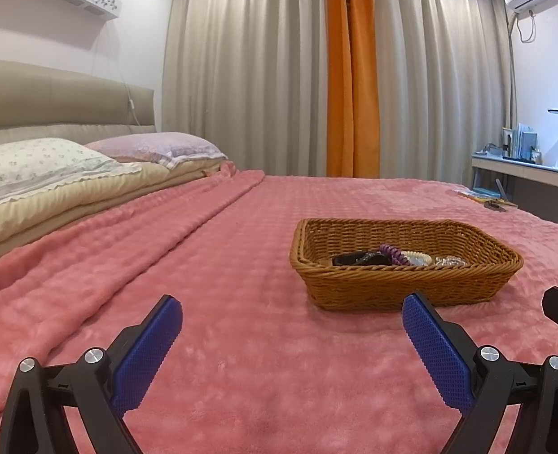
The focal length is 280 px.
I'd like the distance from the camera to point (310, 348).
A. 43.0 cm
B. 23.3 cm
B

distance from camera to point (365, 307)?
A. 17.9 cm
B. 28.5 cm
B

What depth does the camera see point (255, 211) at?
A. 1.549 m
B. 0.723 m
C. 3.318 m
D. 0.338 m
B

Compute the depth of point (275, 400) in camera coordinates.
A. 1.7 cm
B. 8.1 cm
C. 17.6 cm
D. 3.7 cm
C

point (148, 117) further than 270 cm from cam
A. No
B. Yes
A

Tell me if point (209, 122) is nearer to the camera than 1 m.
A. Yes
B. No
B

